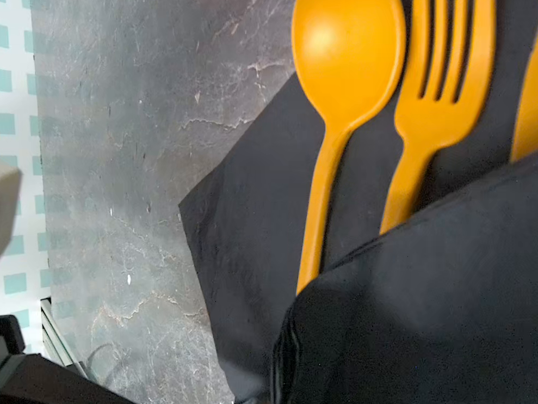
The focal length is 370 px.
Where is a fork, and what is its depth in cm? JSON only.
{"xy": [435, 118], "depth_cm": 9.8}
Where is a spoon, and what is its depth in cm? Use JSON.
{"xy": [348, 14], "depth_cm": 10.8}
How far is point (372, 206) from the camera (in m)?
0.118
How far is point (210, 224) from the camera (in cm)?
19.5
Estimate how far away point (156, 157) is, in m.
0.240
